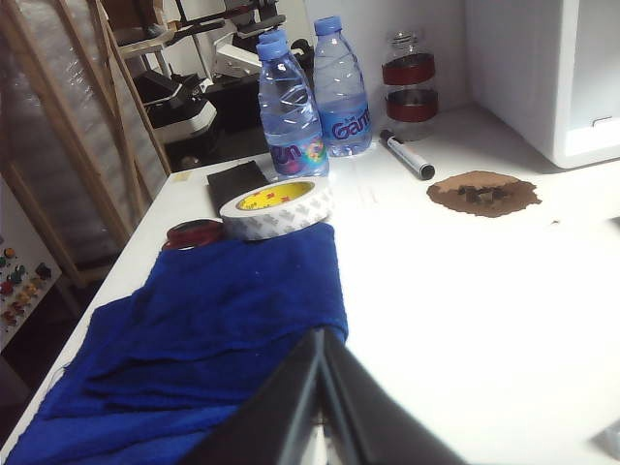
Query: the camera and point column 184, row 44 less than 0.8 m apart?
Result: No
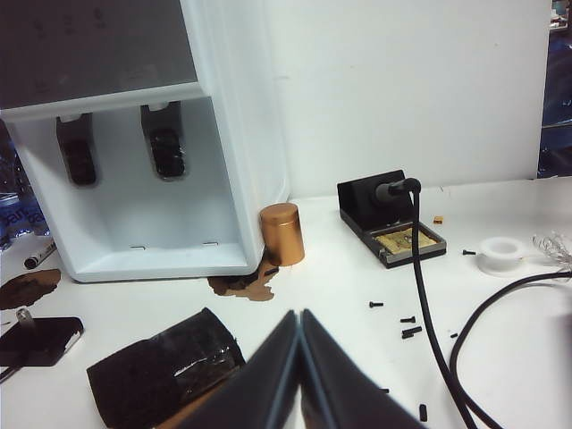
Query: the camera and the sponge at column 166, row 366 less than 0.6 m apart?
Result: Yes
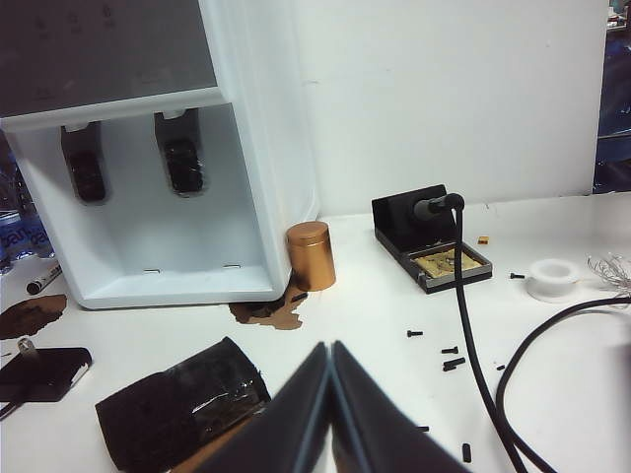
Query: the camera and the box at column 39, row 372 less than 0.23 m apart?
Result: No
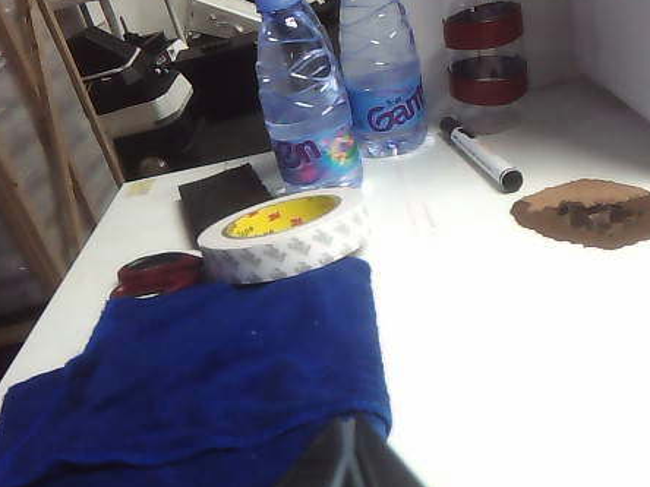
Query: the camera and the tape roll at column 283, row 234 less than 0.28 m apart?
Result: No
